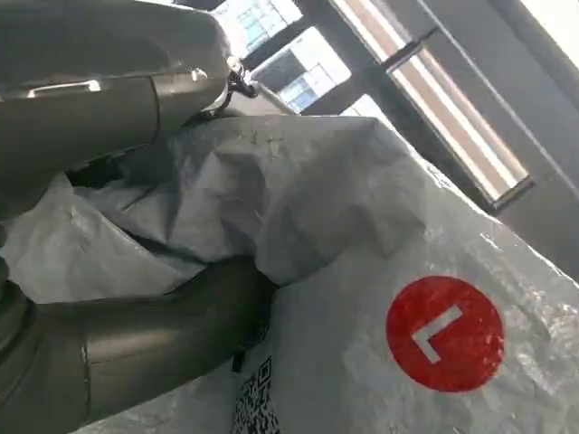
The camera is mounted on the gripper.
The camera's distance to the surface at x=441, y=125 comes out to 2.4 metres.
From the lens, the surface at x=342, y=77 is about 2.4 metres away.
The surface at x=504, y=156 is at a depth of 2.4 metres.
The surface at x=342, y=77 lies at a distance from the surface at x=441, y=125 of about 0.7 metres.
